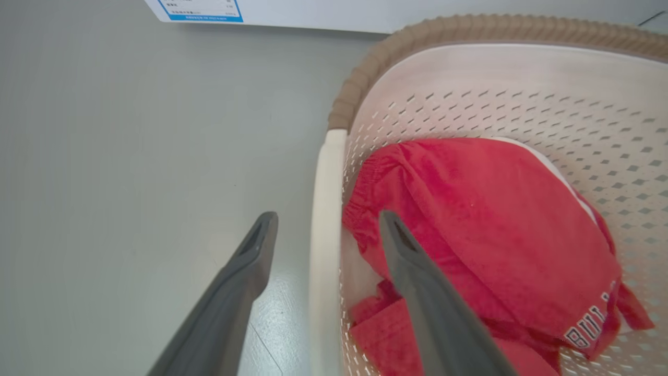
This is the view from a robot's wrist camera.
In this image, the depth of the surface at (170, 253) is roughly 21 cm.
Taking depth into account, the surface at (391, 338) and the surface at (116, 277) are 23 cm apart.
Looking at the surface at (509, 230) and the surface at (116, 277), the one further back is the surface at (116, 277).
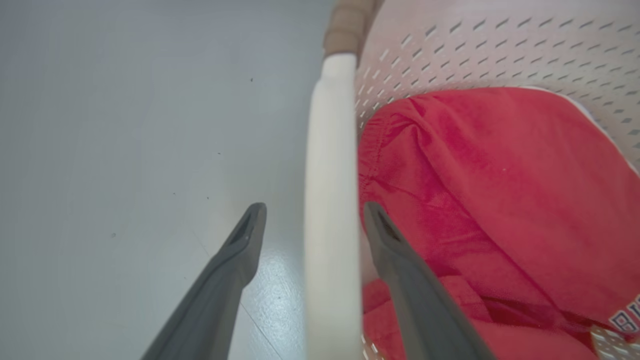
In this image, the depth of the surface at (530, 172) is roughly 13 cm.
Taking depth into account, the surface at (139, 340) and the surface at (79, 321) are 5 cm apart.
Looking at the surface at (472, 197) and the surface at (267, 110), the one further back is the surface at (267, 110).
